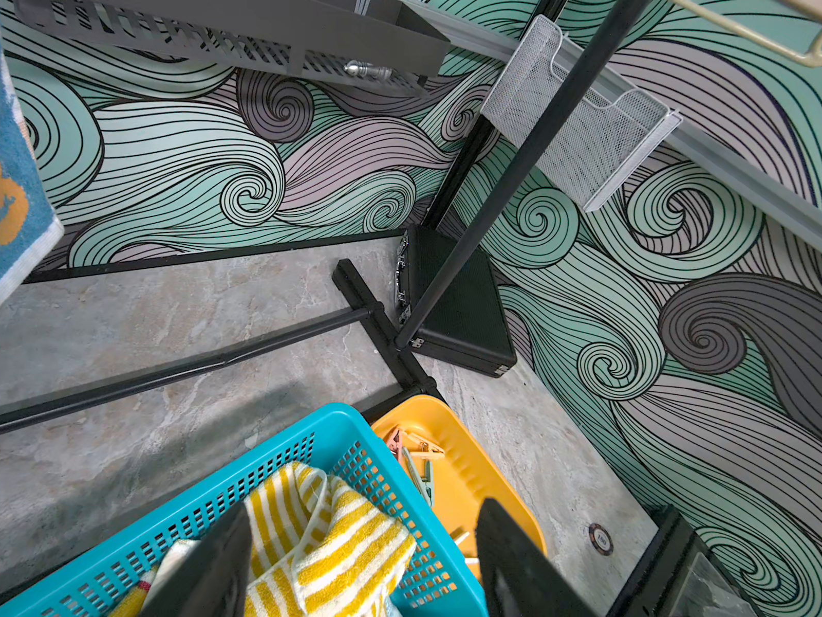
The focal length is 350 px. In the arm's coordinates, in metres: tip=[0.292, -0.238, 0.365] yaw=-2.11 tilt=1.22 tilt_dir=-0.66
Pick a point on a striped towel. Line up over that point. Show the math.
Striped towel: pixel (331, 551)
Going straight down, the gripper lands at: (264, 601)
Offset right in the picture ≈ 0.043 m
Offset up in the picture ≈ 0.027 m
Picture right, in the arm's axes = (cos(yaw), sin(yaw)) = (cos(-2.11), sin(-2.11)) = (-0.513, -0.858)
Picture up, in the arm's axes = (-sin(yaw), cos(yaw)) = (0.858, -0.513)
Move = offset right * picture right + offset up * picture up = 0.043 * (-0.513, -0.858) + 0.027 * (0.858, -0.513) = (0.001, -0.051) m
New position = tip + move = (0.292, -0.238) + (0.001, -0.051) = (0.293, -0.289) m
Length of the move = sqrt(0.001^2 + (-0.051)^2) = 0.051 m
Already lined up (within 0.02 m)? 0.051 >= 0.02, so no
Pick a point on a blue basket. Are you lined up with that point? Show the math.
Blue basket: pixel (331, 440)
Going straight down, the gripper lands at: (264, 601)
Offset right in the picture ≈ 0.055 m
Offset up in the picture ≈ 0.145 m
Picture right, in the arm's axes = (cos(yaw), sin(yaw)) = (cos(-2.11), sin(-2.11)) = (-0.513, -0.858)
Picture up, in the arm's axes = (-sin(yaw), cos(yaw)) = (0.858, -0.513)
Move = offset right * picture right + offset up * picture up = 0.055 * (-0.513, -0.858) + 0.145 * (0.858, -0.513) = (0.096, -0.122) m
New position = tip + move = (0.292, -0.238) + (0.096, -0.122) = (0.388, -0.360) m
Length of the move = sqrt(0.096^2 + (-0.122)^2) = 0.155 m
Lined up (within 0.02 m)? 0.155 >= 0.02, so no
